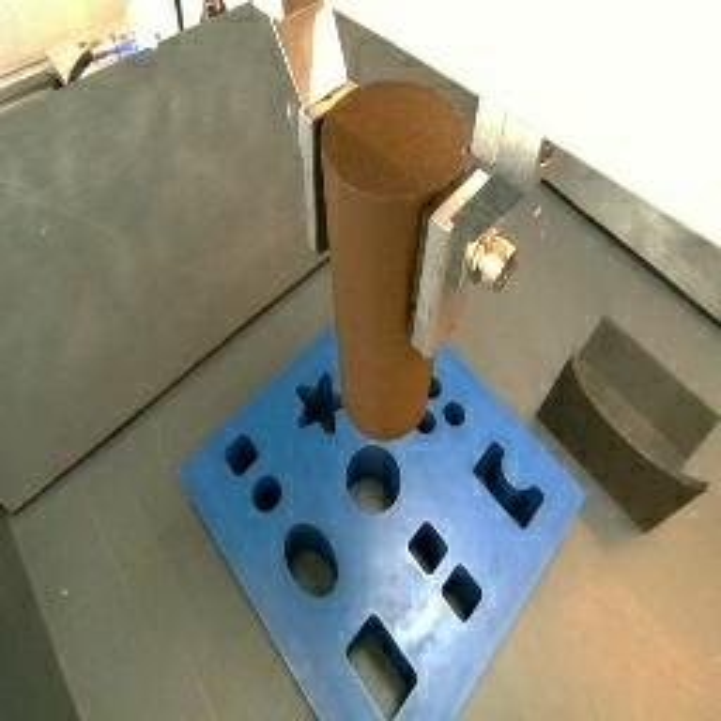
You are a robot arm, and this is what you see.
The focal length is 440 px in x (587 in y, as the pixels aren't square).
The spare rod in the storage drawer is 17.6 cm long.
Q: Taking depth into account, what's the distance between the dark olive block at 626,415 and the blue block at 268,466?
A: Around 0.352 m.
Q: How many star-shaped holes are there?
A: Just one.
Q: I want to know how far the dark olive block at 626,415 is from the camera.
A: I'd estimate 0.438 m.
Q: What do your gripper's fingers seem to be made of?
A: They seem to be made of metal.
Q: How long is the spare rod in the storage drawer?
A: The spare rod is 17.6 cm long.
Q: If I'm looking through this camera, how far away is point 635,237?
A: 0.559 m from the camera.
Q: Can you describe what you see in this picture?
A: My gripper is holding a brown cylinder above a blue board with holes of various shapes, and a dark block with a curved cut-out sits to the right on a grey surface.
